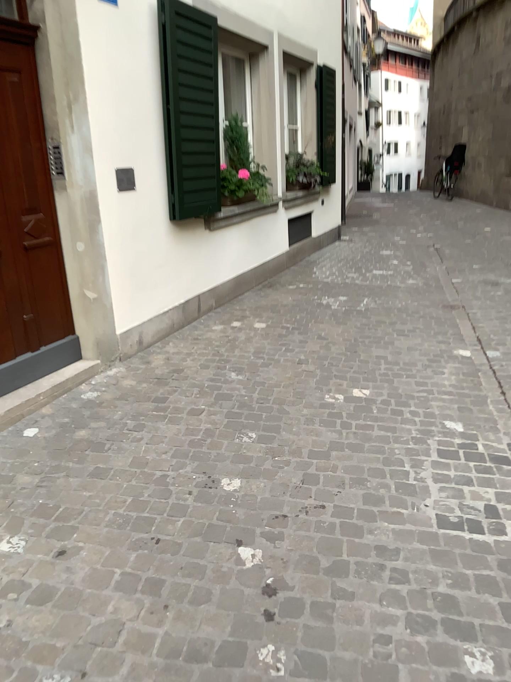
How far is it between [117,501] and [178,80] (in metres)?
3.06

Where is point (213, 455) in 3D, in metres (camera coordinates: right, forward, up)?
(-0.21, 2.75, -0.57)

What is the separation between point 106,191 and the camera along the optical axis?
12.0 ft

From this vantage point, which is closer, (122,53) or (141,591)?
(141,591)

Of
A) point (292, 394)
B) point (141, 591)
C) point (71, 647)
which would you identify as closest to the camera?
point (71, 647)

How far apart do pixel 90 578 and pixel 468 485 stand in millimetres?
1621

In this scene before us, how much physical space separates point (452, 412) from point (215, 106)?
125 inches

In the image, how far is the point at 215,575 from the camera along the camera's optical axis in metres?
2.01

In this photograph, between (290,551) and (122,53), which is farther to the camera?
(122,53)

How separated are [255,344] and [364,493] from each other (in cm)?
194

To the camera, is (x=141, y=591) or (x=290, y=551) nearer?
(x=141, y=591)

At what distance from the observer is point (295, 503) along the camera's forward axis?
239 centimetres

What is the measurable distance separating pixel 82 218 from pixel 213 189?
1592 millimetres

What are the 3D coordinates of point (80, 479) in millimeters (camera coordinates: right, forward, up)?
(-797, 2559, -634)

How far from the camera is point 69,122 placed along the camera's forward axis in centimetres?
336

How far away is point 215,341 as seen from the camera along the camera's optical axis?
4277mm

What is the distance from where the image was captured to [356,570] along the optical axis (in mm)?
2025

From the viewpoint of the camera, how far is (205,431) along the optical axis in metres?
2.97

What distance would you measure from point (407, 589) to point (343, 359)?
214cm

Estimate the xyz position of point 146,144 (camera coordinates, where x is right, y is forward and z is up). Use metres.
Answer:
(-0.76, 3.93, 1.35)

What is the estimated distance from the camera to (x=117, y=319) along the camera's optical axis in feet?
12.6

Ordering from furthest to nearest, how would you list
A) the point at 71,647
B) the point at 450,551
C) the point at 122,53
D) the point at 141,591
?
1. the point at 122,53
2. the point at 450,551
3. the point at 141,591
4. the point at 71,647

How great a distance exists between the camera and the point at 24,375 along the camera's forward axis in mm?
3350
